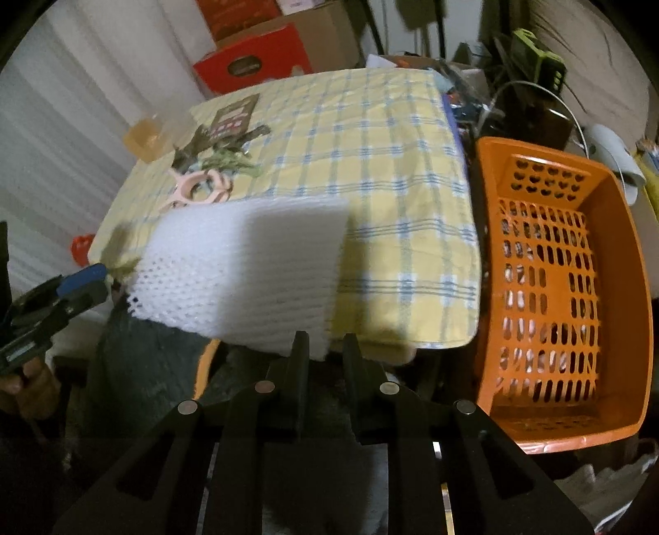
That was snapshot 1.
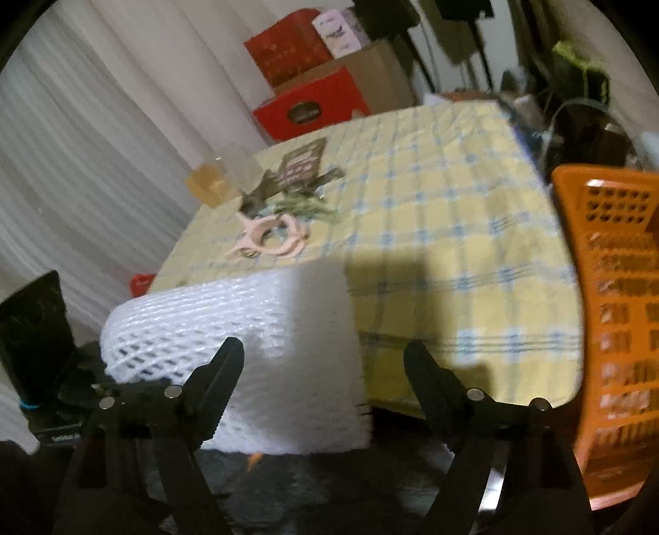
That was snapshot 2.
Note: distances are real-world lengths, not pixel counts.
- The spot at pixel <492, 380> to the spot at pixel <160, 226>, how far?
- 0.759 m
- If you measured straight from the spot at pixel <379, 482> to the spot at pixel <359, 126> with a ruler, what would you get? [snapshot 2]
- 0.427 m
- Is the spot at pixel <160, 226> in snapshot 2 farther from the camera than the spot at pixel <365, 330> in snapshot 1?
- yes
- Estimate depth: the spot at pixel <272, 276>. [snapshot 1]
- 0.165 m
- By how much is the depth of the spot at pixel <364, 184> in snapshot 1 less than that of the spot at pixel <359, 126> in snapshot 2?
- 0.145 m
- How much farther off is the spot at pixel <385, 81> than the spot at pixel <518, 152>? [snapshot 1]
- 0.042 m
